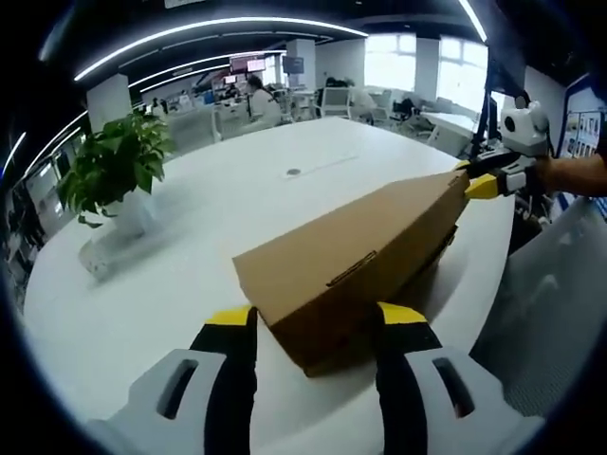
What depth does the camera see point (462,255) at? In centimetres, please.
32.2

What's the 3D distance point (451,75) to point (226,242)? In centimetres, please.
545.9

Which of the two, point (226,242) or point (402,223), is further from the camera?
point (226,242)

